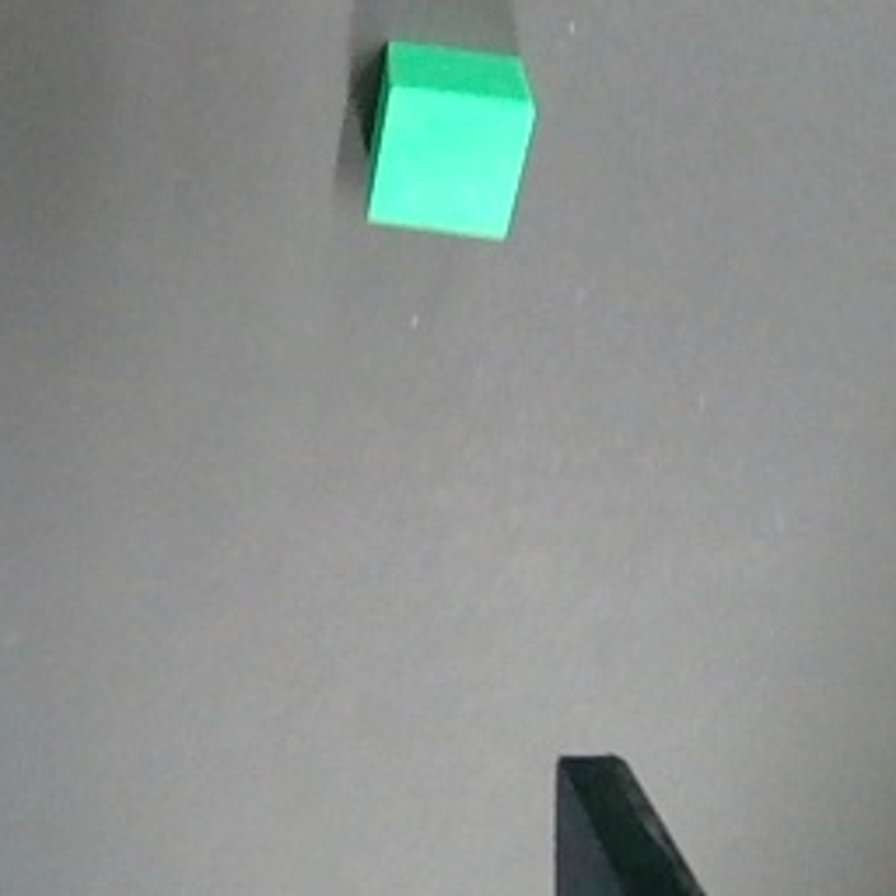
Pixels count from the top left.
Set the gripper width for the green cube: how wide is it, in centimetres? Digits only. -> 3.6
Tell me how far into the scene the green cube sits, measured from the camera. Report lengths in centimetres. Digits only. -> 32.0
